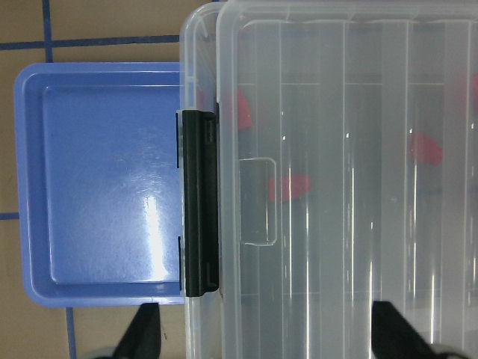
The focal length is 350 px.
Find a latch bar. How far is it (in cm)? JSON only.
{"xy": [200, 202], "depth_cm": 33.1}
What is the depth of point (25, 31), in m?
0.487
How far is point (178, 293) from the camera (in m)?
0.491
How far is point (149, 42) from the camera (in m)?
0.493
